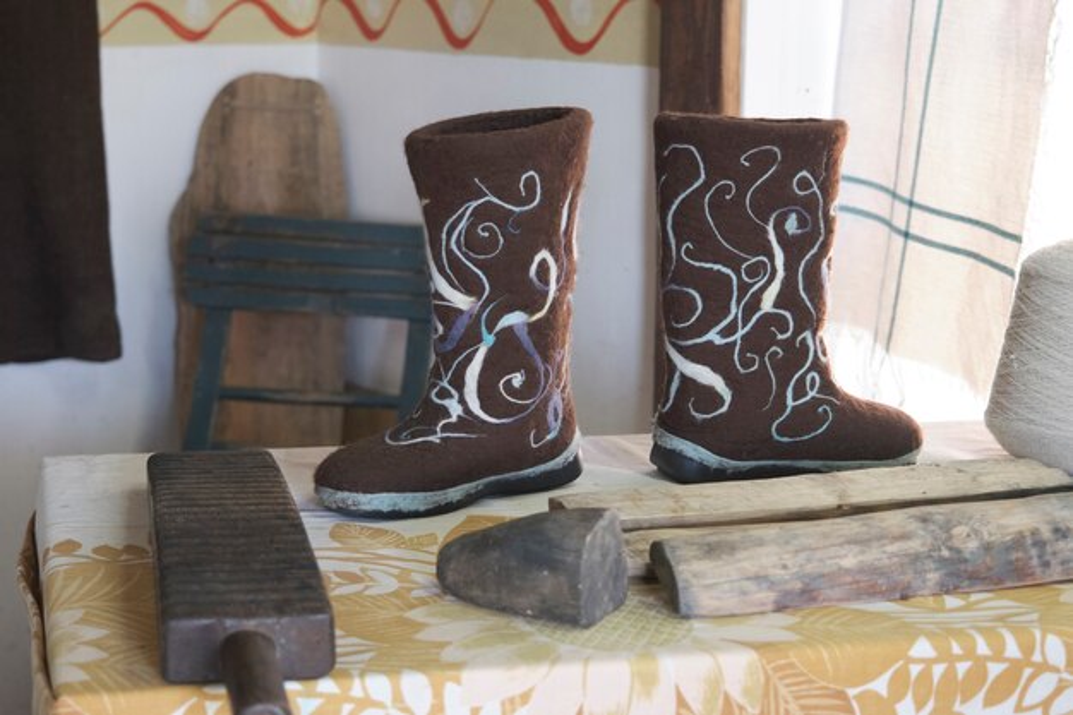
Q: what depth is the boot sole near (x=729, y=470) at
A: roughly 2.05 m
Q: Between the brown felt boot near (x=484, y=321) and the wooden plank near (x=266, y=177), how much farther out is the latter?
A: roughly 1.75 m
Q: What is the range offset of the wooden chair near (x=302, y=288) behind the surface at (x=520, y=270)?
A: roughly 1.64 m
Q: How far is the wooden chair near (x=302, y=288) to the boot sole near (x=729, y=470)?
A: roughly 1.67 m
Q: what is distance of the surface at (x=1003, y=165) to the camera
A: roughly 2.34 m
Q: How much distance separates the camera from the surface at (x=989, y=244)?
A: roughly 2.36 m
